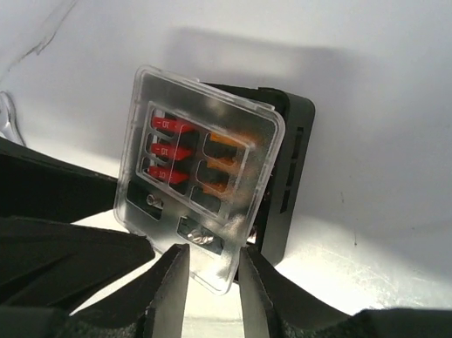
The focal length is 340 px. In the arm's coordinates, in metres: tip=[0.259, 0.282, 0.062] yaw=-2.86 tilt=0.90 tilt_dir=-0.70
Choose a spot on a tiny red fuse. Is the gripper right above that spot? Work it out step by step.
Tiny red fuse: pixel (166, 124)
Going straight down, the gripper lands at: (221, 247)
Gap right in the image ≈ -0.029 m
Gap up in the image ≈ 0.056 m
Image right, in the arm's axes = (cos(yaw), sin(yaw)) = (cos(-2.86), sin(-2.86)) = (-0.961, -0.278)
Image up, in the arm's axes = (-sin(yaw), cos(yaw)) = (0.278, -0.961)
Move = gap right · image right + gap up · image up = -0.029 · (-0.961, -0.278) + 0.056 · (0.278, -0.961) = (0.043, -0.046) m
New position = tip + move = (0.259, 0.282) + (0.043, -0.046) = (0.302, 0.236) m
Length of the move = √(0.043² + (-0.046)²) = 0.063 m
Lined up (within 0.02 m)? 0.063 ≥ 0.02, so no
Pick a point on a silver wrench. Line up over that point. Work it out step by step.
Silver wrench: pixel (3, 109)
Going straight down, the gripper lands at: (221, 247)
Gap right in the image ≈ -0.262 m
Gap up in the image ≈ 0.084 m
Image right, in the arm's axes = (cos(yaw), sin(yaw)) = (cos(-2.86), sin(-2.86)) = (-0.961, -0.278)
Image up, in the arm's axes = (-sin(yaw), cos(yaw)) = (0.278, -0.961)
Move = gap right · image right + gap up · image up = -0.262 · (-0.961, -0.278) + 0.084 · (0.278, -0.961) = (0.275, -0.008) m
New position = tip + move = (0.259, 0.282) + (0.275, -0.008) = (0.534, 0.274) m
Length of the move = √(0.275² + (-0.008)²) = 0.275 m
Lined up before the move (within 0.02 m)? 0.275 ≥ 0.02, so no
